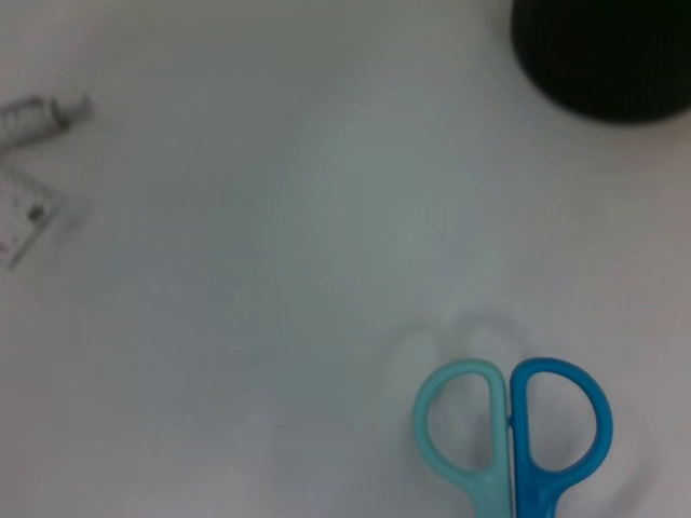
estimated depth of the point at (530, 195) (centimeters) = 22.7
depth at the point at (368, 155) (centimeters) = 23.6
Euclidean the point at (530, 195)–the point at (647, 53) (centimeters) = 5.6
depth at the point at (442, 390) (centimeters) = 21.3
